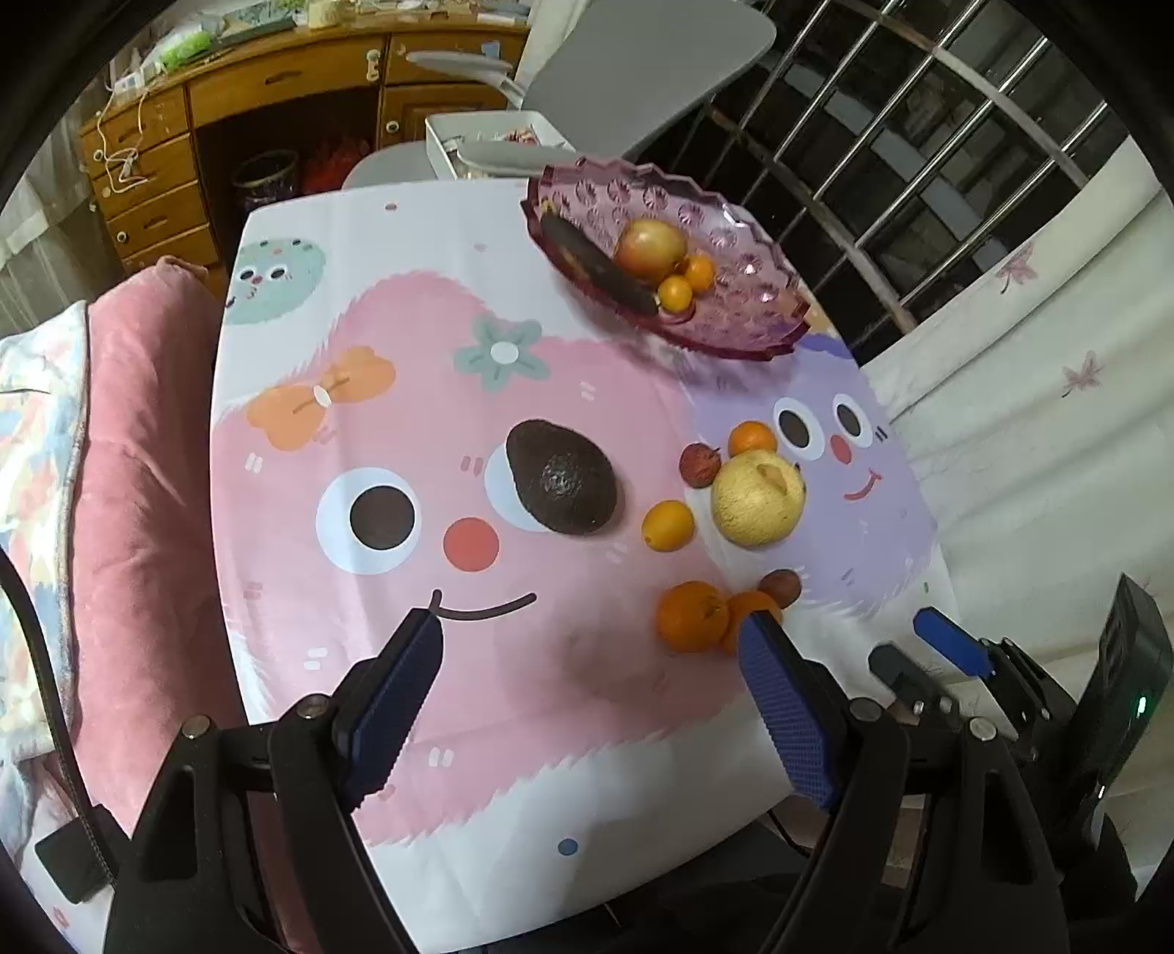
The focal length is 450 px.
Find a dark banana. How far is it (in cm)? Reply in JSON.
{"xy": [599, 264], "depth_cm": 29.7}
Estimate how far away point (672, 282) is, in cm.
37.0
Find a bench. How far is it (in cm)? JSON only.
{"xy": [307, 242], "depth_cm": 31.0}
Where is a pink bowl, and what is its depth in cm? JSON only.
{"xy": [756, 309], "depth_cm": 39.2}
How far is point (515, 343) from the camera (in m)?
0.332
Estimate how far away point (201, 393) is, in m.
0.377
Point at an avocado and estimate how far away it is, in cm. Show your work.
Location: (561, 485)
Endpoints: (549, 422), (580, 536)
Size in pixels = √((580 − 549)² + (536 − 422)²) = 118 px
Actual size ≈ 6.9 cm
Distance = focal length × actual size / size in pixels = 450 × 6.9 / 118 = 26.3 cm
